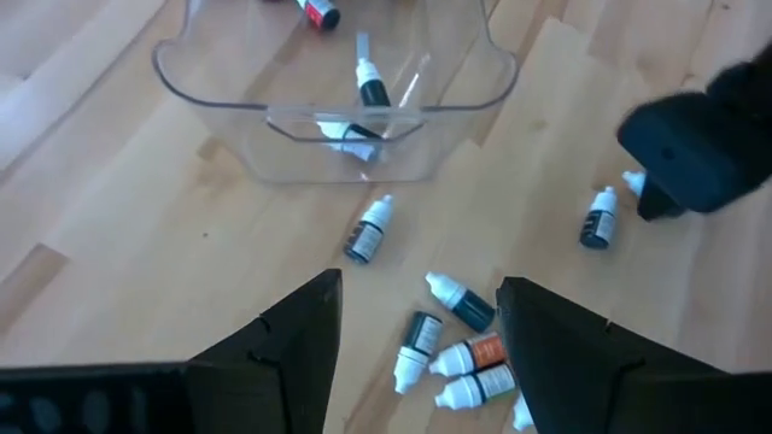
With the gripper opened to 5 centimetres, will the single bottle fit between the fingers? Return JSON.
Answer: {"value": true}
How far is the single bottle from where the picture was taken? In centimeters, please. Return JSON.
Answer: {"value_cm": 28.6}
